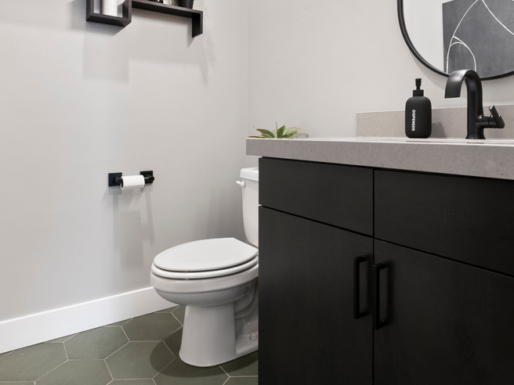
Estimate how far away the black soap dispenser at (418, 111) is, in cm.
133.9
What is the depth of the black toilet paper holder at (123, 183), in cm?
200.8
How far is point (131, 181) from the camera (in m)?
1.984
